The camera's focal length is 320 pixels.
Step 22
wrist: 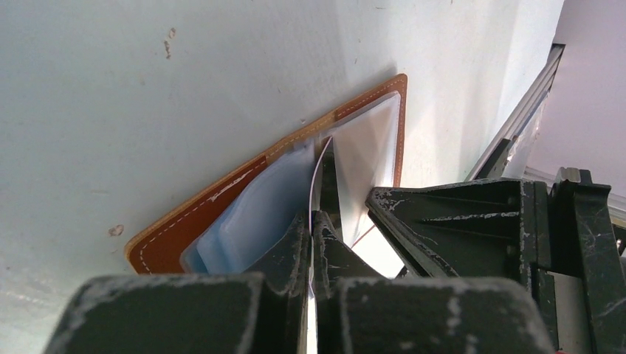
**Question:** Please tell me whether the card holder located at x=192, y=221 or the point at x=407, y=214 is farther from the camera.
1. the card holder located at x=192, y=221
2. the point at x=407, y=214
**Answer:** 2

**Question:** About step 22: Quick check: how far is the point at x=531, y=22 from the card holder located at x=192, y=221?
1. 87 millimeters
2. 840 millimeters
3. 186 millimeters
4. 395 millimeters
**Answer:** 4

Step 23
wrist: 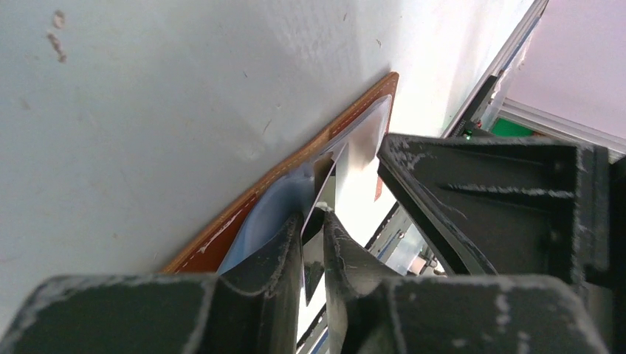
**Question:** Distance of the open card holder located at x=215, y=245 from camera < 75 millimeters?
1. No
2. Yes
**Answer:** 1

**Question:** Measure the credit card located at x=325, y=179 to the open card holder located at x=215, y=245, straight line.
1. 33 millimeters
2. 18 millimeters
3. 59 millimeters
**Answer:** 3

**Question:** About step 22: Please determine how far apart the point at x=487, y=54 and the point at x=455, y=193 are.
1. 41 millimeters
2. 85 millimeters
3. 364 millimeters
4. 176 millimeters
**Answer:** 4

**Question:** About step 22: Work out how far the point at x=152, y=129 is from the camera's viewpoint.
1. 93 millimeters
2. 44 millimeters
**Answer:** 1

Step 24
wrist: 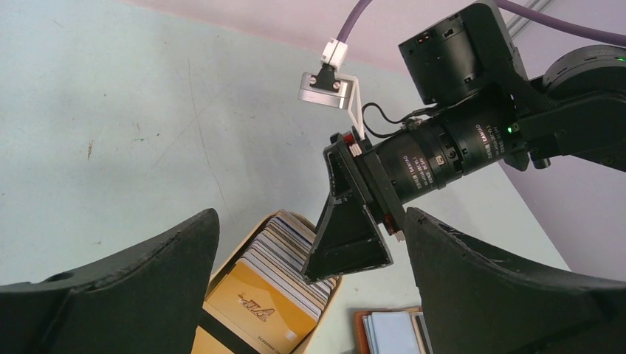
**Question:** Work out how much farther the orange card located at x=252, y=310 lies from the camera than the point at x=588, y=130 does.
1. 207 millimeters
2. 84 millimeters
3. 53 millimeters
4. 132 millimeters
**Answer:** 2

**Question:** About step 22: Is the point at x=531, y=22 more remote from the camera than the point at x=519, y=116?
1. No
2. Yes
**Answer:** 1

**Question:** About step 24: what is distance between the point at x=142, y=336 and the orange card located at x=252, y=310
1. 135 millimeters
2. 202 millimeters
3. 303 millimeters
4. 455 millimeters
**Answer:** 2

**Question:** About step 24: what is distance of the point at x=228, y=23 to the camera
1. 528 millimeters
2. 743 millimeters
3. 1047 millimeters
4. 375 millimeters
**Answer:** 1

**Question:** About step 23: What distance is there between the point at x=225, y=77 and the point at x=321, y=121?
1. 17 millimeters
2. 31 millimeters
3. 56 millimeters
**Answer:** 3

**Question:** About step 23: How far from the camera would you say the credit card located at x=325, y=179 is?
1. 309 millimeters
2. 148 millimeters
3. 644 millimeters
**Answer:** 2

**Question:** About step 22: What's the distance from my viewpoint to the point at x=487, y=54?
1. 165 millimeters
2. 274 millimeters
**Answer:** 2

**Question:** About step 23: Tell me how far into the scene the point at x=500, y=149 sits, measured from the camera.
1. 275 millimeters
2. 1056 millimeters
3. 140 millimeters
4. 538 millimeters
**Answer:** 3

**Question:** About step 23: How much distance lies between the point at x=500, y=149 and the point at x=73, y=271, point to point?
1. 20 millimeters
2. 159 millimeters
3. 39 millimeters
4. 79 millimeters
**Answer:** 2

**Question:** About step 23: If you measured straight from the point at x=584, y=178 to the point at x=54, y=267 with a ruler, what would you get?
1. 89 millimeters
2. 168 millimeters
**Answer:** 2

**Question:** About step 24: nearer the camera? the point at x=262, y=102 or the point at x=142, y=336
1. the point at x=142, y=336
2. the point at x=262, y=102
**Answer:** 1

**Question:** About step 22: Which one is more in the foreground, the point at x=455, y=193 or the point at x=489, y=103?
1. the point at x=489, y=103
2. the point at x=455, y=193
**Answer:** 2

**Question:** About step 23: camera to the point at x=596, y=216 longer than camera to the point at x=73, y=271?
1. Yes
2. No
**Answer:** 1

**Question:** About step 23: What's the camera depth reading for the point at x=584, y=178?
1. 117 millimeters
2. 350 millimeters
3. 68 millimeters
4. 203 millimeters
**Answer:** 1

